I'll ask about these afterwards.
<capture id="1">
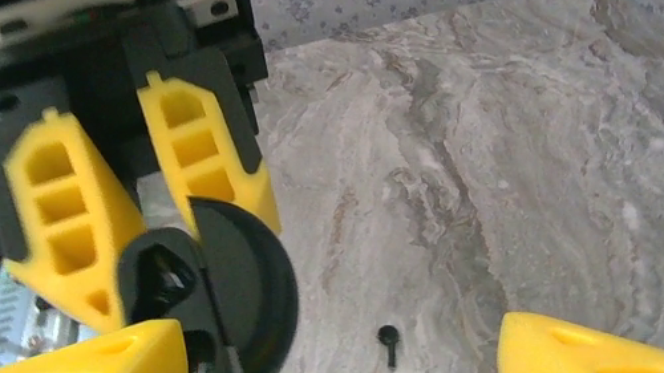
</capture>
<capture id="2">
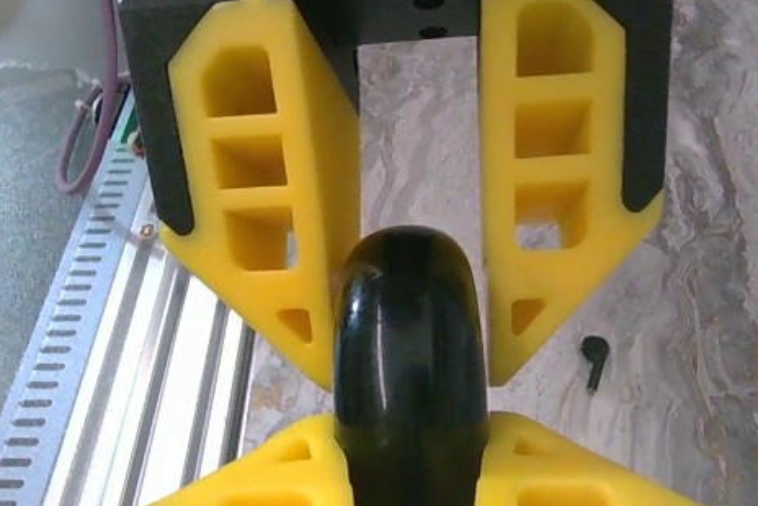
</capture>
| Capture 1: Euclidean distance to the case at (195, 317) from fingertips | 4 centimeters |
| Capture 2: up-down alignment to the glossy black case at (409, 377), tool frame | Up by 2 centimeters |
